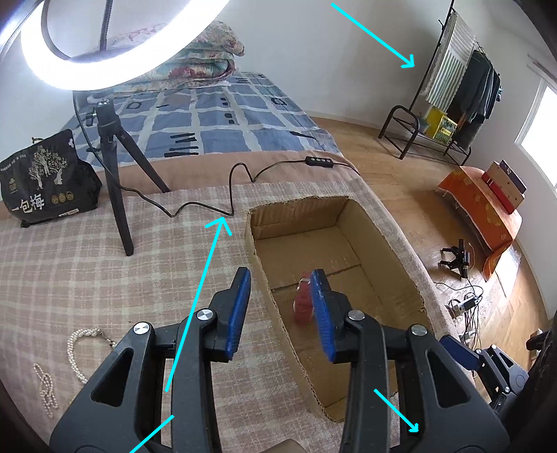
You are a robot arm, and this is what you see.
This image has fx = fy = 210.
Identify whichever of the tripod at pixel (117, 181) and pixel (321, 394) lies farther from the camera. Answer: the tripod at pixel (117, 181)
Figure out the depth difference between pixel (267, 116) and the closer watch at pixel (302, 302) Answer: 43.7 centimetres
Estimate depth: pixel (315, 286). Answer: 10.3 centimetres
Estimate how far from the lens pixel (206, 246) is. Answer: 27.9 centimetres
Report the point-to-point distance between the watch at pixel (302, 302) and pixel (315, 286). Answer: 12.6 centimetres
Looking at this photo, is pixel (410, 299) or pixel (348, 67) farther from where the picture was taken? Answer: pixel (348, 67)
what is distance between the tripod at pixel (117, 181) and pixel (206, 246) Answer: 15.0 centimetres
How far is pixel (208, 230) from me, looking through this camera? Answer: 29.7 centimetres
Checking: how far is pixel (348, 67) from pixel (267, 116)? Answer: 119.1 centimetres
